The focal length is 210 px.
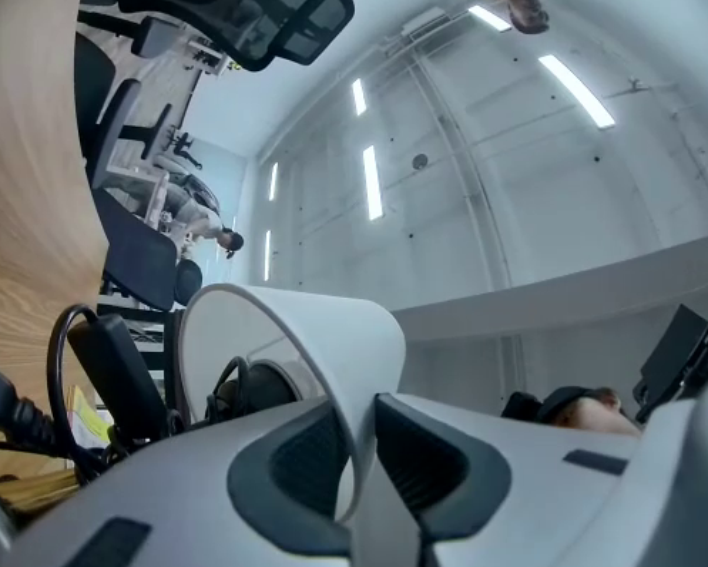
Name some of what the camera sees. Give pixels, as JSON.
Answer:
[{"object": "lampshade", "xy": [311, 332]}]

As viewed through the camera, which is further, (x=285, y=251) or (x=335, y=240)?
(x=285, y=251)

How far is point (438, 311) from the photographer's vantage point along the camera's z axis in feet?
3.977

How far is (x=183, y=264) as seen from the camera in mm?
839

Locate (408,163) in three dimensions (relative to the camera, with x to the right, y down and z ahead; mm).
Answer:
(896, -2009, 3269)

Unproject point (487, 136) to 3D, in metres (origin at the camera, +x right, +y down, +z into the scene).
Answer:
(1.773, -1.979, 2.275)

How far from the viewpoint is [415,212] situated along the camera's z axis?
3.098m

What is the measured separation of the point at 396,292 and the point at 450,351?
1146mm

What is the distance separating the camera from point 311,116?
4766mm

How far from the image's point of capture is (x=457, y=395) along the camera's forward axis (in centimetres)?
222.7

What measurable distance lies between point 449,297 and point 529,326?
174.0cm

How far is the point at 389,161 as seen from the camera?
3.554 m

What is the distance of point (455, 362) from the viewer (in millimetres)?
2341

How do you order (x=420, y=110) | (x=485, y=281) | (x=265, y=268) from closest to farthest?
(x=485, y=281)
(x=420, y=110)
(x=265, y=268)

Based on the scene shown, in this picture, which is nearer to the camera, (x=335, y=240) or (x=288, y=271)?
(x=335, y=240)

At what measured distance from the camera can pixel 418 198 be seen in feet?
10.096

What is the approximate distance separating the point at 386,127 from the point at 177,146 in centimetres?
477.2

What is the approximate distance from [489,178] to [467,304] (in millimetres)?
2083
